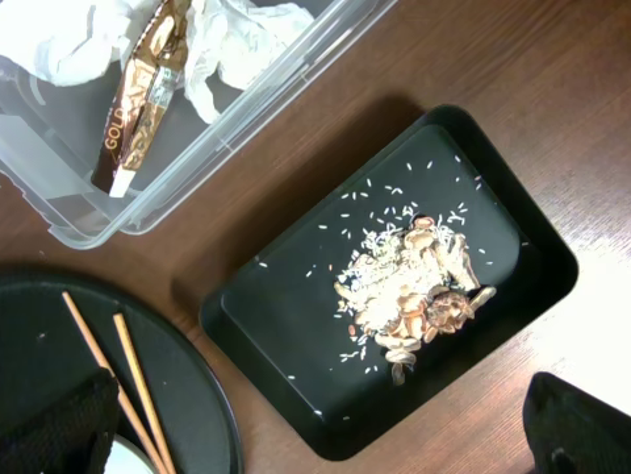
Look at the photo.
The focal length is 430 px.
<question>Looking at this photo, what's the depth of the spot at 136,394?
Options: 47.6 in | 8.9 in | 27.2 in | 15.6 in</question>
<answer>15.6 in</answer>
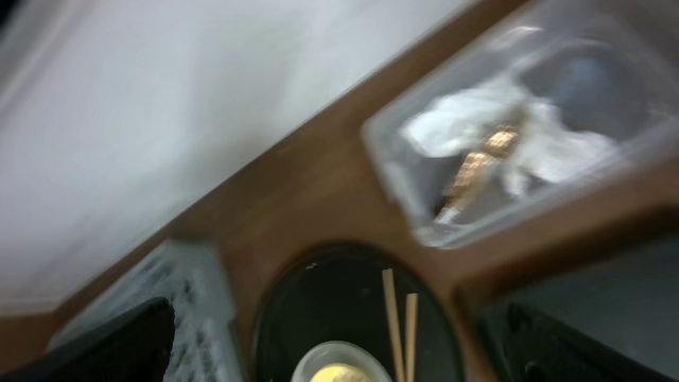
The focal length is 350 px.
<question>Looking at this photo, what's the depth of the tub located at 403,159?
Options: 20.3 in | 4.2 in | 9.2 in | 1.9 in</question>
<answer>20.3 in</answer>
